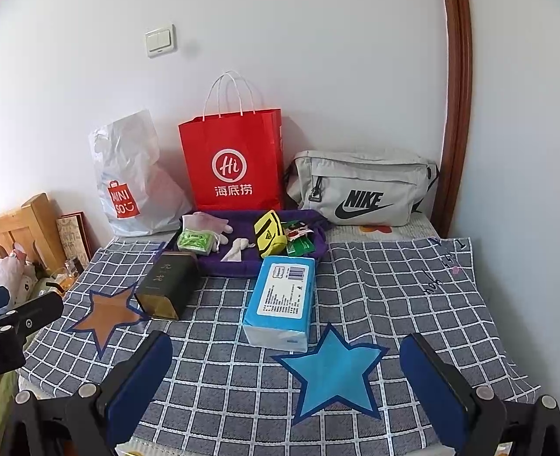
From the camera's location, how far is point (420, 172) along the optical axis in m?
0.61

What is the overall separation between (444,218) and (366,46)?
55.9cm

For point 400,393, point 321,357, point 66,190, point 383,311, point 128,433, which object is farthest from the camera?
point 66,190

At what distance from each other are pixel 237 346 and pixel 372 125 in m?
0.63

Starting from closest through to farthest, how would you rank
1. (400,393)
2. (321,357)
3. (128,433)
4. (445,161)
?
(128,433), (400,393), (321,357), (445,161)

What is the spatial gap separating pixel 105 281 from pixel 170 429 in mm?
401

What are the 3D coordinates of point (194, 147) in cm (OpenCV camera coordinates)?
(-20.8, -19.8, 61.3)

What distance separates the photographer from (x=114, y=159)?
0.54m

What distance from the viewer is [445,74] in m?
0.57

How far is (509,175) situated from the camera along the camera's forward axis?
0.43 m

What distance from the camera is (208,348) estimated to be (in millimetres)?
379

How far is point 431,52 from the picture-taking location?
54.2cm

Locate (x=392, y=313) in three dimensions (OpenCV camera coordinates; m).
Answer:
(0.190, 0.140, 0.409)

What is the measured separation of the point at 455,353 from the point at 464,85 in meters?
0.66

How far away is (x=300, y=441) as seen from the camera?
0.24 m

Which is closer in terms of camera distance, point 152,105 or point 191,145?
point 191,145

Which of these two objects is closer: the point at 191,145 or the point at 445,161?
the point at 191,145

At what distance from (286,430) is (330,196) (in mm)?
504

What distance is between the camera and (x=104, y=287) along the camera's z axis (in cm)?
50.4

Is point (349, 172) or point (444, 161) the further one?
point (444, 161)

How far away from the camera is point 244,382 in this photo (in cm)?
32.2

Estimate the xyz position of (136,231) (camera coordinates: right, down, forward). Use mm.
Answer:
(-394, 3, 664)

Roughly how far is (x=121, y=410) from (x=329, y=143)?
2.412 feet
